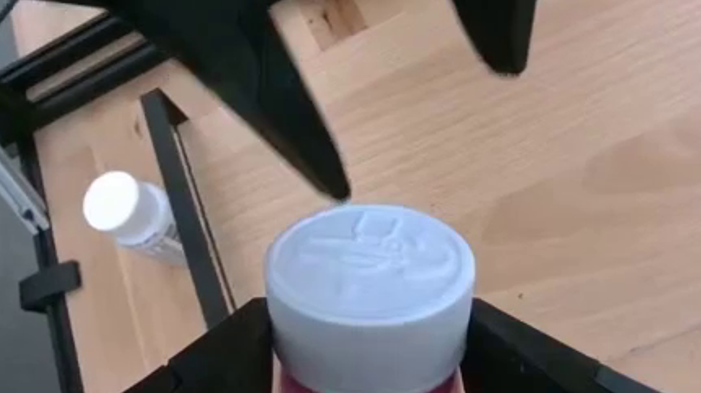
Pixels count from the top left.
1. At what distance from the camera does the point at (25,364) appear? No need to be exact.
~1.32 m
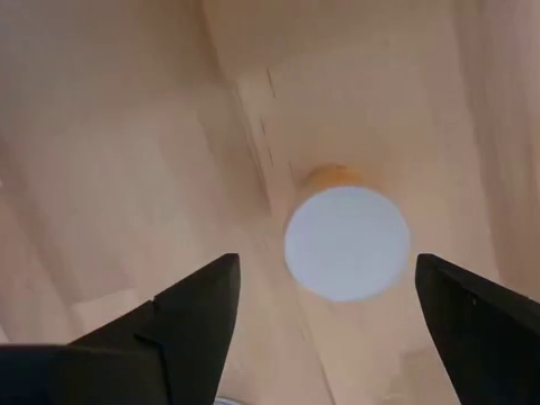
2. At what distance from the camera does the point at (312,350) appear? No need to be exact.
~0.22 m
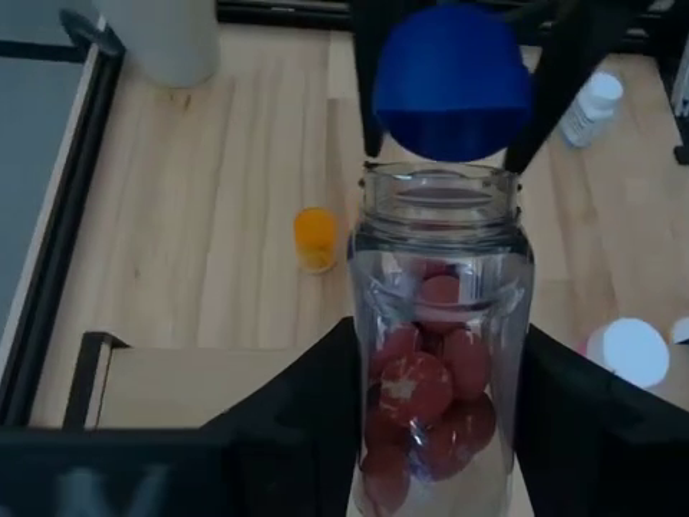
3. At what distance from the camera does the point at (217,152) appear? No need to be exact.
~0.55 m
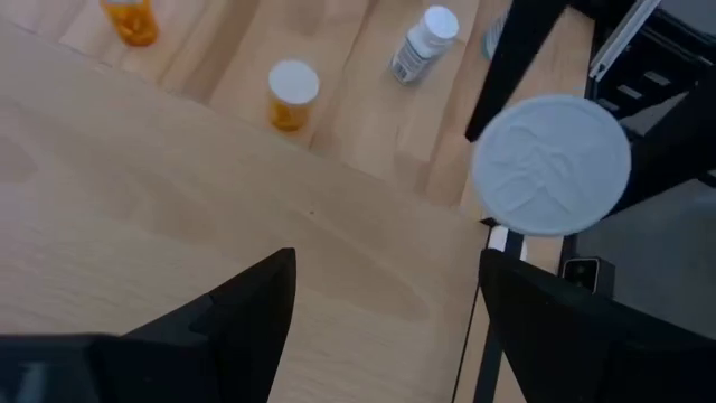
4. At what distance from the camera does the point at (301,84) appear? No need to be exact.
~0.33 m
